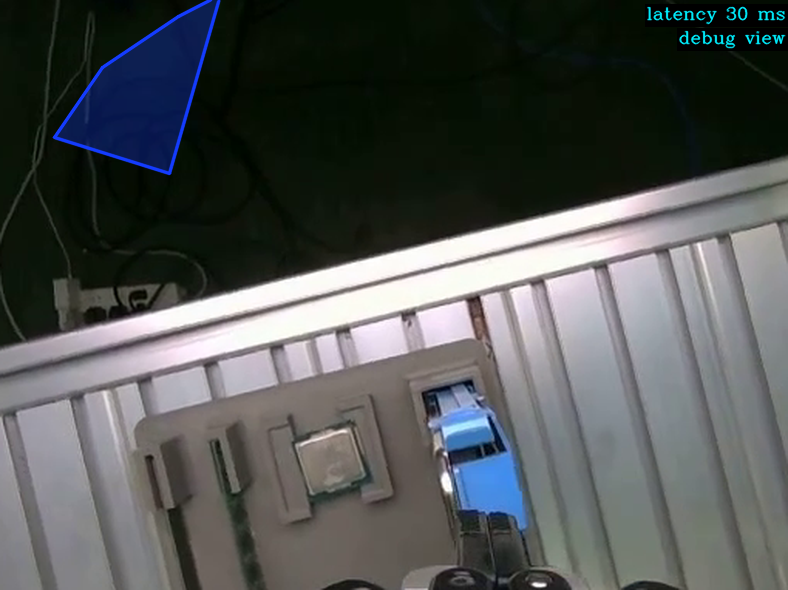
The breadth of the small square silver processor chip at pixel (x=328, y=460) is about 3.4 centimeters.
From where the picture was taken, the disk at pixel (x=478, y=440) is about 20.2 centimeters away.
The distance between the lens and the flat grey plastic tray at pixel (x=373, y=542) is 34.9 centimeters.
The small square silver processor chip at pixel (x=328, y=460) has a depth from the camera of 33.9 centimeters.
